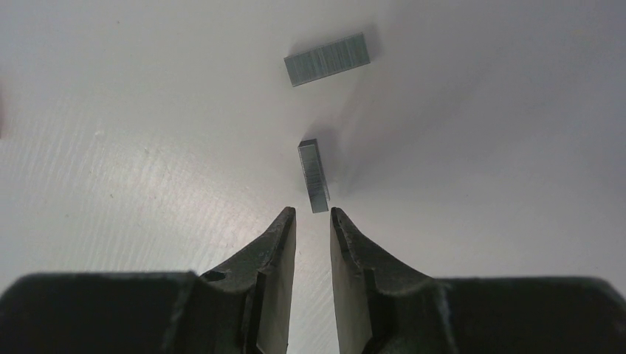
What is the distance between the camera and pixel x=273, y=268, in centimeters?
It's roughly 7.9 centimeters from the lens.
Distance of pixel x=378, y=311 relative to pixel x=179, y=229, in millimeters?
I'd say 154 millimeters.
